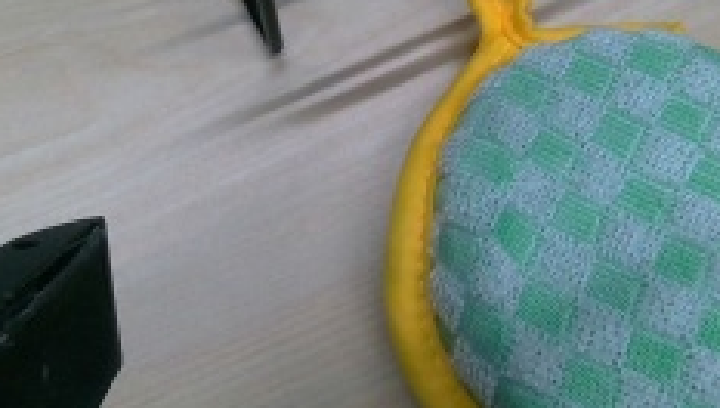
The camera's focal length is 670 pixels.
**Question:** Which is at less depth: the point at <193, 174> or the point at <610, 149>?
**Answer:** The point at <610, 149>

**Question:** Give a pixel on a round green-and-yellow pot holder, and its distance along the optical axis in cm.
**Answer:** <635, 301>, 13.9cm

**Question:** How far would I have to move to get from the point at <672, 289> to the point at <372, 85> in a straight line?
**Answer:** 9.4cm

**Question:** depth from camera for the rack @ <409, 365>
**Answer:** No rack in view

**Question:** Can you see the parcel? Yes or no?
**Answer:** No

